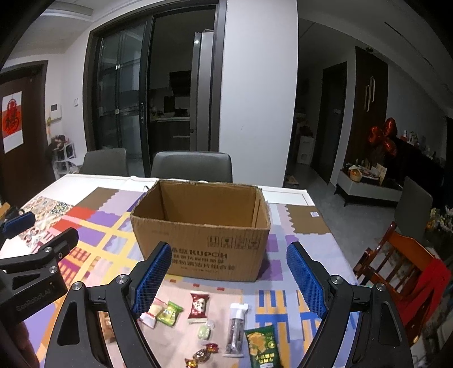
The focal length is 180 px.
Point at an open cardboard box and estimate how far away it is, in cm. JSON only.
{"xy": [204, 241], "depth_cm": 26.7}
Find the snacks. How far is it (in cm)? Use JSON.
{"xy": [200, 304], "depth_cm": 26.3}
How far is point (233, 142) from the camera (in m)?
1.41
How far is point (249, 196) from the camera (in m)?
0.39
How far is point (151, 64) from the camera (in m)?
2.68
